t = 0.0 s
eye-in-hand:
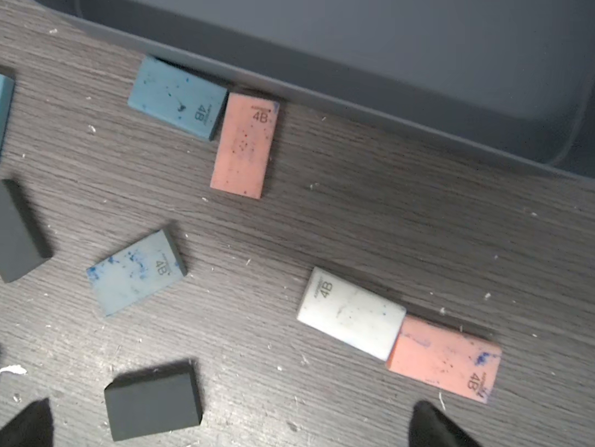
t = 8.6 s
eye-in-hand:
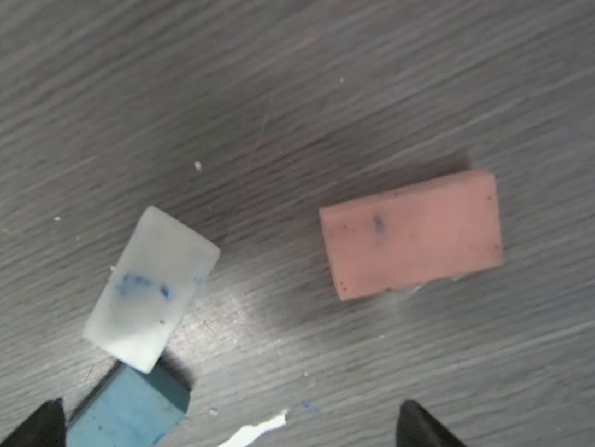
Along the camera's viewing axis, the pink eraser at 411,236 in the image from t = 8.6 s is 105 millimeters out.
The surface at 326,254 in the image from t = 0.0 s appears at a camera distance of 185 millimeters.
